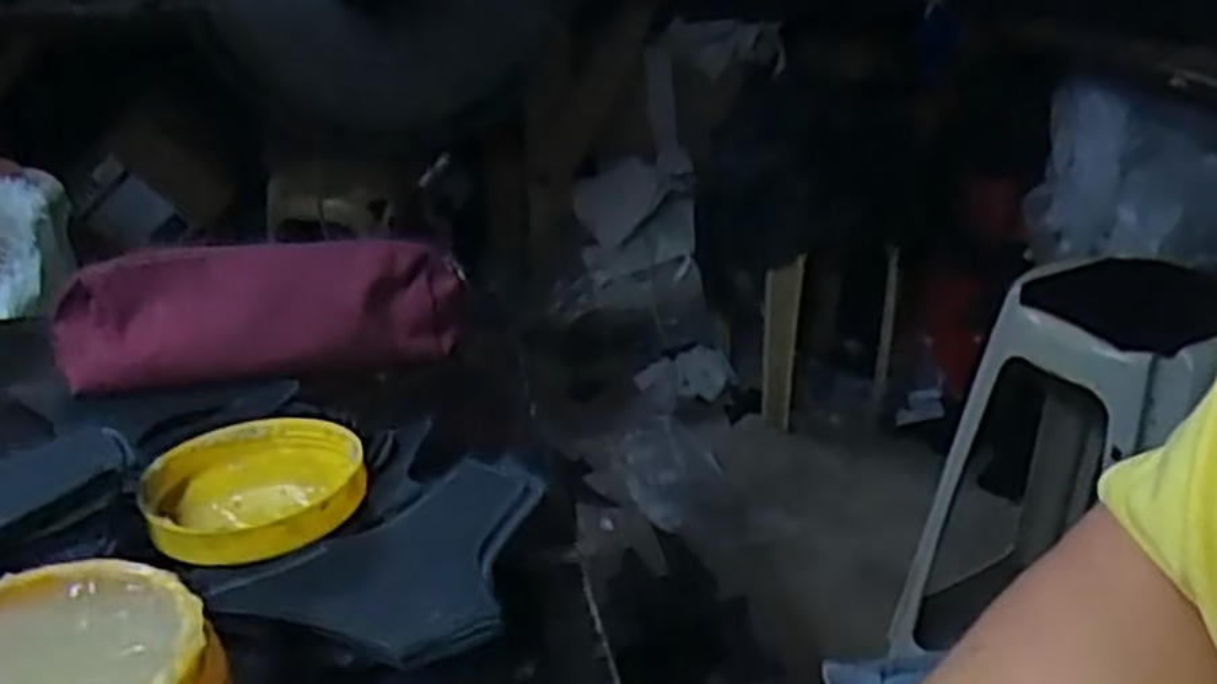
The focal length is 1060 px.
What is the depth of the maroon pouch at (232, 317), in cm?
64.9
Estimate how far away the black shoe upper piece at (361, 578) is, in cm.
42.8
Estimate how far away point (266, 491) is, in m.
0.462
